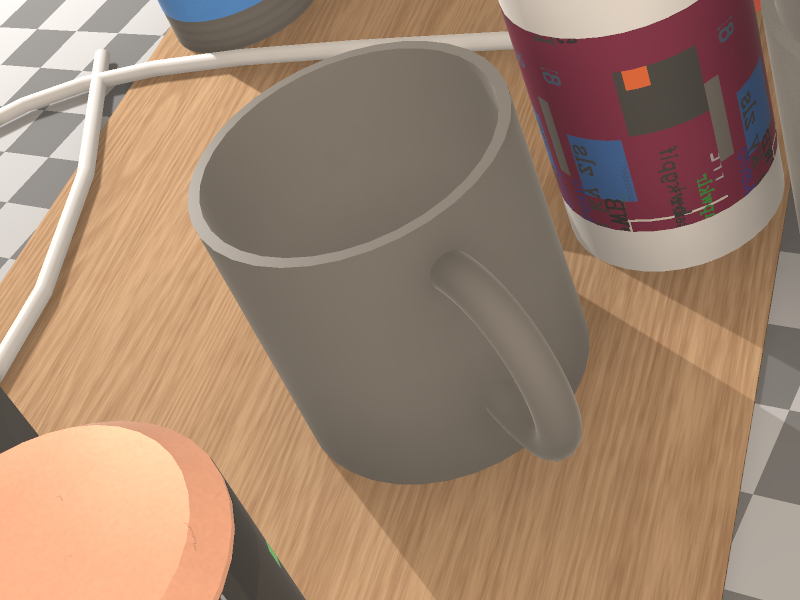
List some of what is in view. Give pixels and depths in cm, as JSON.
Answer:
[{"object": "mug", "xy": [394, 292], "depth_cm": 29.4}]

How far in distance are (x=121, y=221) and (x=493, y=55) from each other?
140 mm

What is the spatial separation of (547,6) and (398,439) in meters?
0.11

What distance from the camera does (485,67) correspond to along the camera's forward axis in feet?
1.05

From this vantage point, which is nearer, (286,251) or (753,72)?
(753,72)

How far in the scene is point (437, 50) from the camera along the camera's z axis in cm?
33.1

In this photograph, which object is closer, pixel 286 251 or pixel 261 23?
pixel 286 251

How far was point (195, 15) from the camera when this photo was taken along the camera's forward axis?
515 mm

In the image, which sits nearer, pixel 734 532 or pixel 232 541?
pixel 232 541

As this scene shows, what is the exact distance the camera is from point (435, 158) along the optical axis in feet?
1.19

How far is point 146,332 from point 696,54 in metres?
0.19

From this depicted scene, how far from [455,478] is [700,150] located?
0.335ft

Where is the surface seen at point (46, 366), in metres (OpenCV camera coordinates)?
(-0.111, 0.021, 0.422)

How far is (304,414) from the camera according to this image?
0.35 meters

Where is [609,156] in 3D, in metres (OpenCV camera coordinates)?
(0.053, -0.036, 0.340)

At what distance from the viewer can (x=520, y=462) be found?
1.094 ft

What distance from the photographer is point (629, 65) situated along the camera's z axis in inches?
12.51

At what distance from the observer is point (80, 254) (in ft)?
1.51
